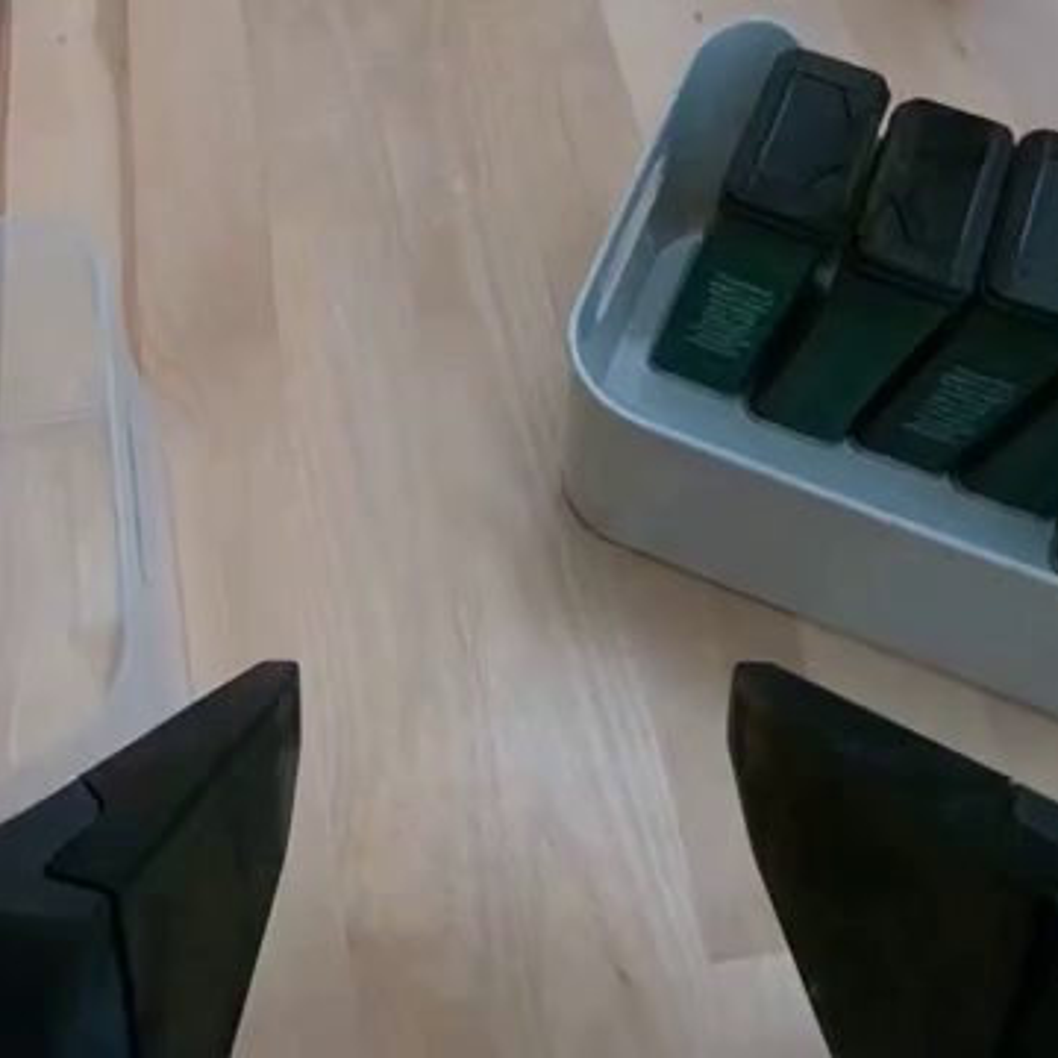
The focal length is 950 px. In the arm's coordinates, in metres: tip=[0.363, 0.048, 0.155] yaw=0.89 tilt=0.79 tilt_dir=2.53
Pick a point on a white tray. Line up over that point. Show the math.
White tray: pixel (847, 539)
Going straight down, the gripper lands at: (508, 847)
Gap right in the image ≈ 0.081 m
Gap up in the image ≈ 0.062 m
Image right, in the arm's axes = (cos(yaw), sin(yaw)) = (cos(0.89), sin(0.89)) = (0.629, 0.777)
Image up, in the arm's axes = (-sin(yaw), cos(yaw)) = (-0.777, 0.629)
Move = gap right × image right + gap up × image up = 0.081 × (0.629, 0.777) + 0.062 × (-0.777, 0.629) = (0.003, 0.102) m
New position = tip + move = (0.363, 0.048) + (0.003, 0.102) = (0.366, 0.150) m
Distance to move = √(0.003² + 0.102²) = 0.102 m
Lined up before moving (within 0.02 m)? 0.102 ≥ 0.02, so no
